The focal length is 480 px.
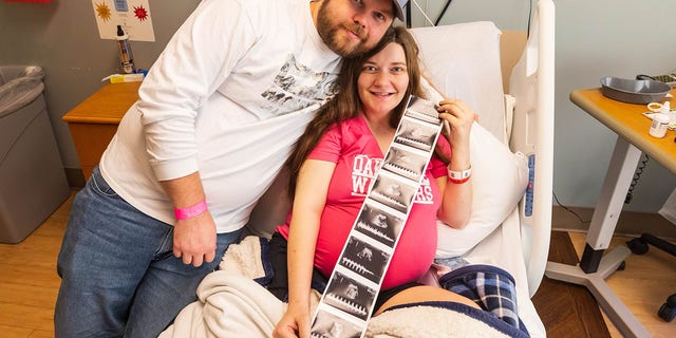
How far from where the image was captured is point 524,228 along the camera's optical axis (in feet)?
4.49

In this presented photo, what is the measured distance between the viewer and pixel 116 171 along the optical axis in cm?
125

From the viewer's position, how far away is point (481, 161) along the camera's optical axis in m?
1.38

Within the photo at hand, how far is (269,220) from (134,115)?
50 centimetres

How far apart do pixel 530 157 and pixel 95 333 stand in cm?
130

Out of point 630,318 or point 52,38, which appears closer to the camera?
point 630,318

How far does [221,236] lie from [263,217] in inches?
7.4

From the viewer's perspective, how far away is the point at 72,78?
89.7 inches

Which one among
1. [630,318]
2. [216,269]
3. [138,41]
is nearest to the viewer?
[216,269]

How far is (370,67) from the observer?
1286mm

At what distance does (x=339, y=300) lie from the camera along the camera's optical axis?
3.70ft

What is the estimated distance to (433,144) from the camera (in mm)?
1287

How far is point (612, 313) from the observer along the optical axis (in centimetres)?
184

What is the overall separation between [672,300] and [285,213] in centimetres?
153

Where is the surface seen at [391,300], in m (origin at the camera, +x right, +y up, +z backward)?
(0.13, -0.32, -1.17)

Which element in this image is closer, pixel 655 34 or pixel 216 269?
pixel 216 269

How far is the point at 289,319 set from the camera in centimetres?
108

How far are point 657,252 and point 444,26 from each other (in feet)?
4.88

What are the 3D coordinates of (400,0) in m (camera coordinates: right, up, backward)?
(0.15, 0.40, -1.15)

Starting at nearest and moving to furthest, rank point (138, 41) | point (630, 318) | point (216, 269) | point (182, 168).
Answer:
point (182, 168) < point (216, 269) < point (630, 318) < point (138, 41)

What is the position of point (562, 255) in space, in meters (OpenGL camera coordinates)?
(1.03, -0.39, -2.19)

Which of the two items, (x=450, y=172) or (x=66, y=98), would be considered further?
(x=66, y=98)

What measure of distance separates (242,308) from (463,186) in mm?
653
